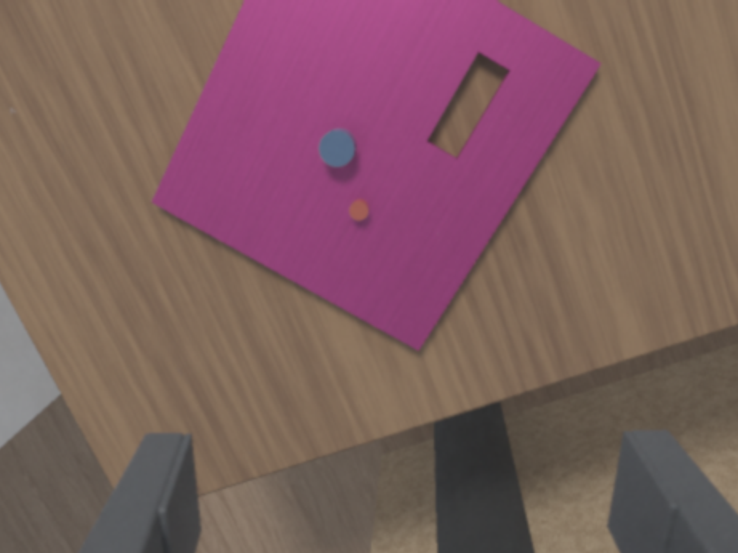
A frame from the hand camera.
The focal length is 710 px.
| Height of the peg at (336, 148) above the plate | 1.3 cm |
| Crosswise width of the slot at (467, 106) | 1.8 cm |
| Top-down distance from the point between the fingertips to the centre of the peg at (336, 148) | 4.9 cm |
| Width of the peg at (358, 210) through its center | 0.9 cm |
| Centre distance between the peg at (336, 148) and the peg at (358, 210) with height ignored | 3.2 cm |
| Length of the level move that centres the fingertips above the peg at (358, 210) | 2.9 cm |
